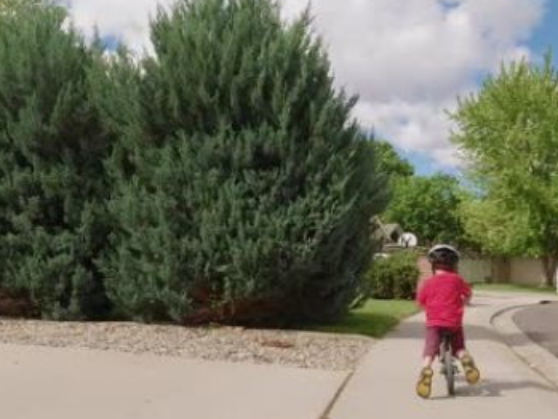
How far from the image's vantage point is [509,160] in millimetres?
46329

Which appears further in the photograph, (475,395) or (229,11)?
(229,11)

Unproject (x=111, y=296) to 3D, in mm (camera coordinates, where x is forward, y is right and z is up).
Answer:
(12766, -2626, -1372)

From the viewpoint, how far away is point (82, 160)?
13.4 metres

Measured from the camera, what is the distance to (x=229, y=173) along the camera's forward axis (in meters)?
12.0

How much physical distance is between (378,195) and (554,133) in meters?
36.8

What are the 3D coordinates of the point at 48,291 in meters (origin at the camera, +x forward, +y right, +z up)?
(12.90, -3.62, -1.30)

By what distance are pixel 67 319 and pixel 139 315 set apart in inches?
50.4

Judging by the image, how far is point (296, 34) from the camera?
12.6 metres

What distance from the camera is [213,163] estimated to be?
11989 millimetres

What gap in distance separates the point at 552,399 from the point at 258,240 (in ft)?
16.3

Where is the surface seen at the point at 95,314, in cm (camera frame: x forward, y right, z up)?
(1328, -299, -171)

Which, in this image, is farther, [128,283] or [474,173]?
[474,173]

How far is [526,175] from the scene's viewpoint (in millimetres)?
45524

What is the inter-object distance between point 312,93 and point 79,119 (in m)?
3.83

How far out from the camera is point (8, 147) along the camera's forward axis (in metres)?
13.3

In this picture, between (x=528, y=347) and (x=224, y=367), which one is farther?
(x=528, y=347)

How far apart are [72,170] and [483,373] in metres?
7.24

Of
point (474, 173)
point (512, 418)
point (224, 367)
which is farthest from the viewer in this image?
point (474, 173)

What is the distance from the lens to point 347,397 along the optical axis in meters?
7.54

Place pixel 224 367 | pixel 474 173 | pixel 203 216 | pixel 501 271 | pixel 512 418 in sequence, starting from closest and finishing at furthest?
1. pixel 512 418
2. pixel 224 367
3. pixel 203 216
4. pixel 474 173
5. pixel 501 271

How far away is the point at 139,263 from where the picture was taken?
1211cm

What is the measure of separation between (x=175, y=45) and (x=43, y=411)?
7.42 meters
